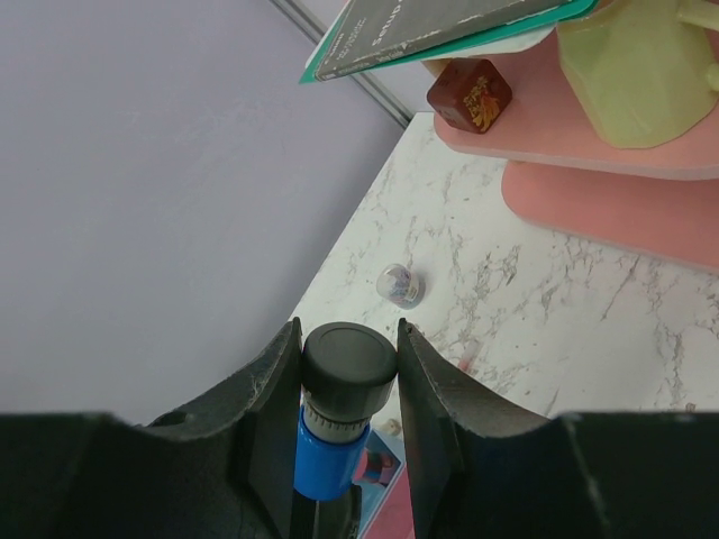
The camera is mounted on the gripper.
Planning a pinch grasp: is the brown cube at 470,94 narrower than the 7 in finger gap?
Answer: Yes
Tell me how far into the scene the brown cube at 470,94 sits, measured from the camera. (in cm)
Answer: I'd say 43.5 cm.
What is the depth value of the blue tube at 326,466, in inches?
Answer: 6.2 in.
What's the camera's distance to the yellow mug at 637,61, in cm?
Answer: 27.4 cm or so.
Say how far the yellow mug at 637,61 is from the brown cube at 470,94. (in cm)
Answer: Just about 17.8 cm.
